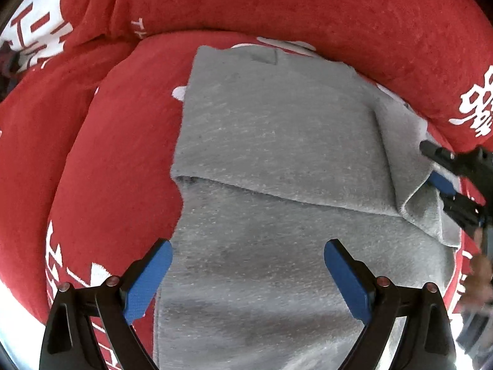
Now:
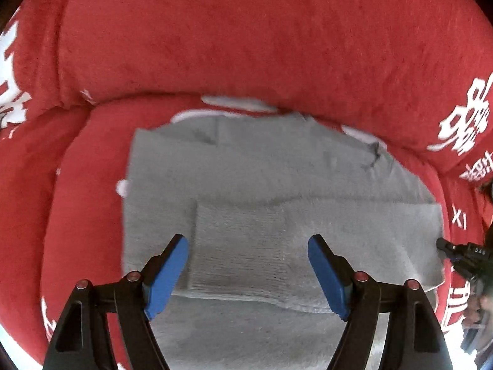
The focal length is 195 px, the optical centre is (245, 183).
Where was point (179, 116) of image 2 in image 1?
[238, 44]
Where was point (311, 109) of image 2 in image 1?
[354, 59]
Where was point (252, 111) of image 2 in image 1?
[303, 53]
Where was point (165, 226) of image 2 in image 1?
[230, 121]
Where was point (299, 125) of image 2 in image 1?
[344, 70]
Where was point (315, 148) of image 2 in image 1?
[358, 90]
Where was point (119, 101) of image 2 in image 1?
[172, 32]
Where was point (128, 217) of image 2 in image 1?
[191, 109]
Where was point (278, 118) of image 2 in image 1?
[326, 61]
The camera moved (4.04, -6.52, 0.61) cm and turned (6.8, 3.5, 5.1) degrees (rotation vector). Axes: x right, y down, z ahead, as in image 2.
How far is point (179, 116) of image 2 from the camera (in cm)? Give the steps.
Same point in image 1: (238, 44)
Lens distortion: too large to triangulate
Estimated depth ≈ 20.4 cm
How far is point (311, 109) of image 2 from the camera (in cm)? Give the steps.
Same point in image 1: (354, 59)
Lens distortion: too large to triangulate
Estimated depth ≈ 21.2 cm
